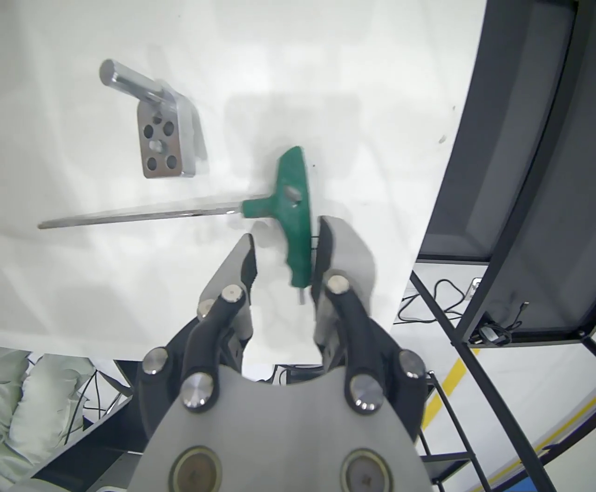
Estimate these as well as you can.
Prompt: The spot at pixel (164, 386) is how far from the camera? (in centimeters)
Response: The spot at pixel (164, 386) sits about 6.3 centimeters away.

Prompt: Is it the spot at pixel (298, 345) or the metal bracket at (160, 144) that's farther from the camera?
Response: The spot at pixel (298, 345), I'd say.

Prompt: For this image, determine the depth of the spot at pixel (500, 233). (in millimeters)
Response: The depth is 732 millimeters.

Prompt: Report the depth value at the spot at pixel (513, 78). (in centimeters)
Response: About 51.8 centimeters from the camera.

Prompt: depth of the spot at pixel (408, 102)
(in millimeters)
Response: It's 107 millimeters away.

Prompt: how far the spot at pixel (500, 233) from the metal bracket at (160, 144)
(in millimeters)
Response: Close to 1027 millimeters.

